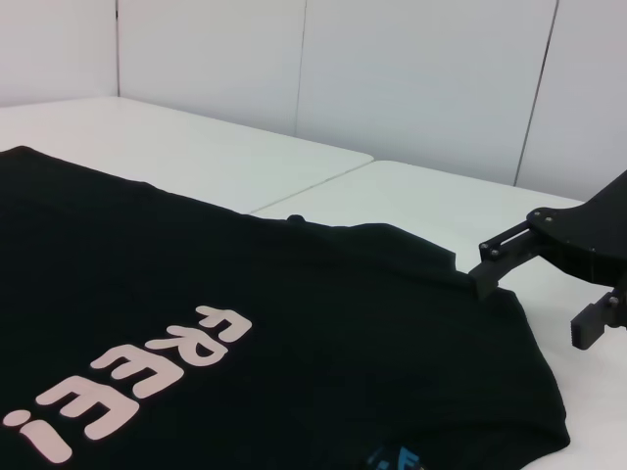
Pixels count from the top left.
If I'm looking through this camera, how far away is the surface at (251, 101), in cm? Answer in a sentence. Measured from the camera, the surface at (251, 101) is 102.7 cm away.
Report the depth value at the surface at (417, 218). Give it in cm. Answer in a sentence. The camera sees the surface at (417, 218) at a depth of 68.4 cm.
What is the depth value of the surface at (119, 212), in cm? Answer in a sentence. From where the picture was taken, the surface at (119, 212) is about 59.8 cm away.
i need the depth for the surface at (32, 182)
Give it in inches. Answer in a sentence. The surface at (32, 182) appears at a camera distance of 25.7 in.
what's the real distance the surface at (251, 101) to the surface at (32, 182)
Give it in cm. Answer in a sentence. The actual distance between the surface at (251, 101) and the surface at (32, 182) is close to 45.9 cm.
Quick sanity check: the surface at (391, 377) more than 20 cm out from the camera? yes
